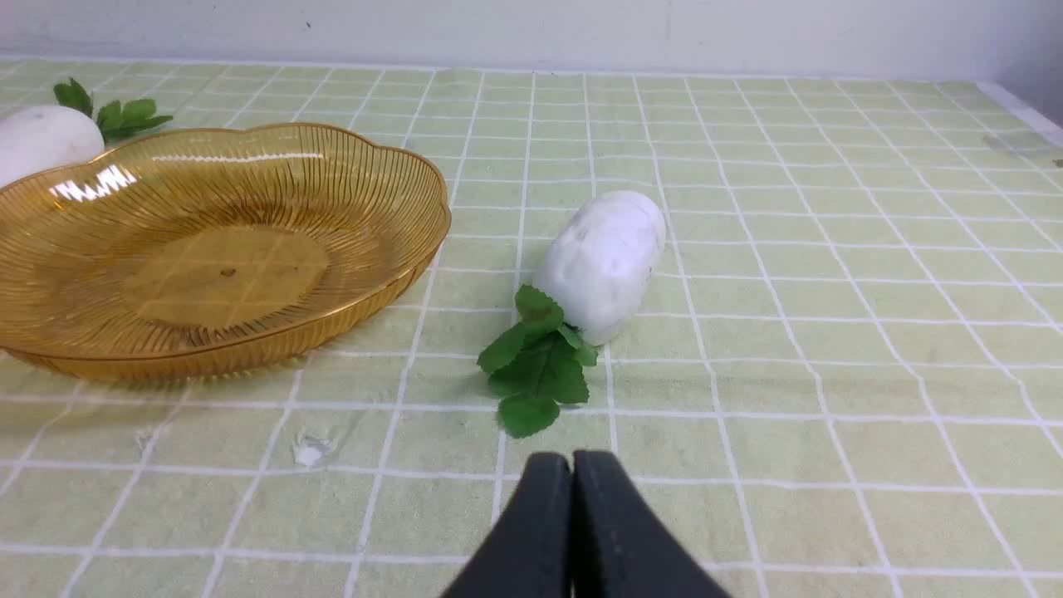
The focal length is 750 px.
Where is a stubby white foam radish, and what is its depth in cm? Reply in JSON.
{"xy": [603, 254], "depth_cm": 35.6}
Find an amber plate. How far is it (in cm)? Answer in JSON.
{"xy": [204, 250], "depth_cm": 44.2}
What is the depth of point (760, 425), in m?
0.333
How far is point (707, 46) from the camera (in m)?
0.720
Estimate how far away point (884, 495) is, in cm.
30.2
